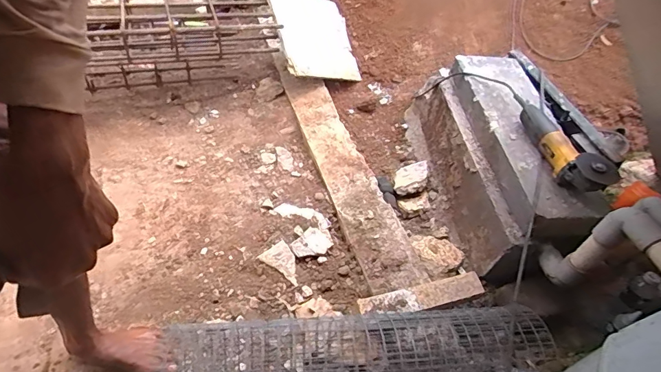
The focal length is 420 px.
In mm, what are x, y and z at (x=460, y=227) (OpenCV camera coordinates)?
(356, 114, 1166)

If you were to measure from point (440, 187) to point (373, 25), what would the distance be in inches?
33.65

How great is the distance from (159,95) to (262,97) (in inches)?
13.57

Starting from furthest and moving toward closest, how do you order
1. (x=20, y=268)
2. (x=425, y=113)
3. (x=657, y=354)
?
(x=425, y=113) > (x=657, y=354) > (x=20, y=268)

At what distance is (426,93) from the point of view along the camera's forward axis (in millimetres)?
1412

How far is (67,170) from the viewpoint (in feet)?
1.020

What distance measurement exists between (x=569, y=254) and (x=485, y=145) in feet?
1.126

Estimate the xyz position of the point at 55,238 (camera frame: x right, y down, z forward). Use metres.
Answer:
(-0.208, 0.040, 0.321)

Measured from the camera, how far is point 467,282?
3.269 feet

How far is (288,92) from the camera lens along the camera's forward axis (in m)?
1.432

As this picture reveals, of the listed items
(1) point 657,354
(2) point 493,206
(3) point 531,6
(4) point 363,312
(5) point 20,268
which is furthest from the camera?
(3) point 531,6

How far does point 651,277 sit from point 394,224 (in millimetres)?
624

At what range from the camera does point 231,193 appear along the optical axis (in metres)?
1.188

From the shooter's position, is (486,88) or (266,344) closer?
(266,344)

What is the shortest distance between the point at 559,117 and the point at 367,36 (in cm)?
81.8

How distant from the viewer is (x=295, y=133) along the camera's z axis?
4.413ft

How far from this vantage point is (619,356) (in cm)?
72.2

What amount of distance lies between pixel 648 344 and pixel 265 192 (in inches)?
35.22

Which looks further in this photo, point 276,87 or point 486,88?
point 276,87

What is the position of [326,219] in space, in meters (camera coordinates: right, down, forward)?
(-0.010, 0.090, 1.125)

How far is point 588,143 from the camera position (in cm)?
114.8

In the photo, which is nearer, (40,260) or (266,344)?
(40,260)

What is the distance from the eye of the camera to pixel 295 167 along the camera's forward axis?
4.099ft
